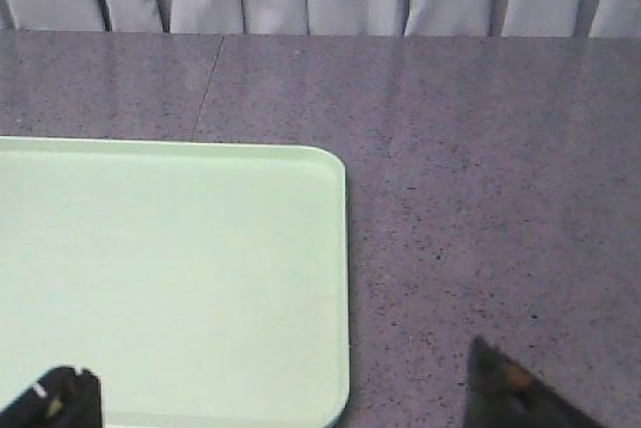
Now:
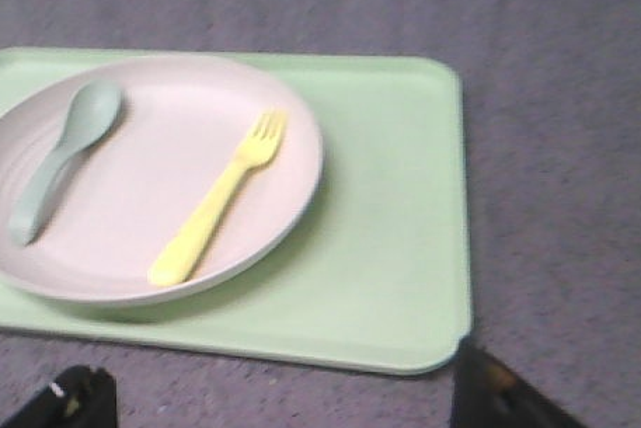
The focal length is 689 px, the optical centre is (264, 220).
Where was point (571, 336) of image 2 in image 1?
[444, 403]
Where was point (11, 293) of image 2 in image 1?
out of view
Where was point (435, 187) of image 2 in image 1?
[321, 264]
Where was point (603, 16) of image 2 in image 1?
[475, 111]
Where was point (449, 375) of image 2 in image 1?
out of view
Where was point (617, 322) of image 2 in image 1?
hidden
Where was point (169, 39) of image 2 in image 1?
[72, 126]
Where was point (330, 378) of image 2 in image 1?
out of view
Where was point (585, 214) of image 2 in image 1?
[458, 288]
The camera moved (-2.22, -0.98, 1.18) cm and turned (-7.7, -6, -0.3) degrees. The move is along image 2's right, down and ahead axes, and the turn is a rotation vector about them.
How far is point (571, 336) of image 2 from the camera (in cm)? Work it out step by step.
In image 1: (444, 403)
Lens distortion: small
Without the rotation = (444, 403) rotated by (7.7, 6, 0.3) degrees = (517, 312)
Parallax in x = 517 - 571 = -54 px
Pixels from centre = 517 - 264 = 253 px
Depth = (focal length * move right - pixels from centre * move ahead) / parallax = (689 * (-2.22) - 253 * 1.18) / (-54) = (-1529.58 - 298.54) / (-54) = -1828.12 / (-54) = 33.9 cm
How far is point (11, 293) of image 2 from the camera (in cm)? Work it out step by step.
In image 1: out of view, so can't triangulate
Depth by eye ~ 39.3 cm
